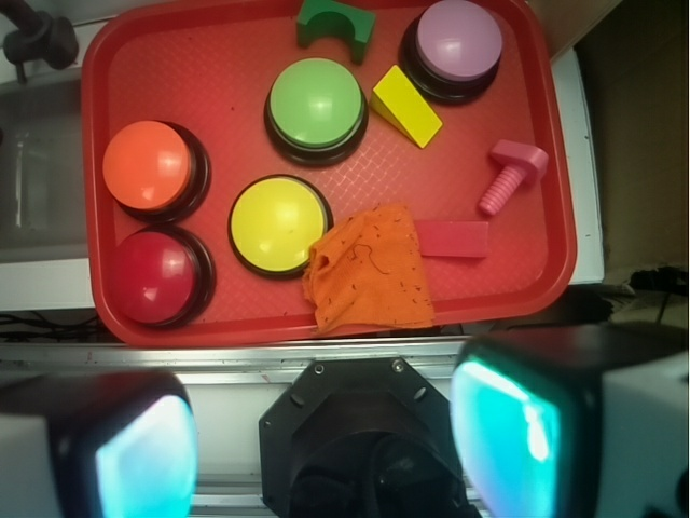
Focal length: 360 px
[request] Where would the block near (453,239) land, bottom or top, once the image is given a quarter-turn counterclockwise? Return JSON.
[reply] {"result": "top"}
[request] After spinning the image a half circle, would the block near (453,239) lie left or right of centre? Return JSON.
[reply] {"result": "left"}
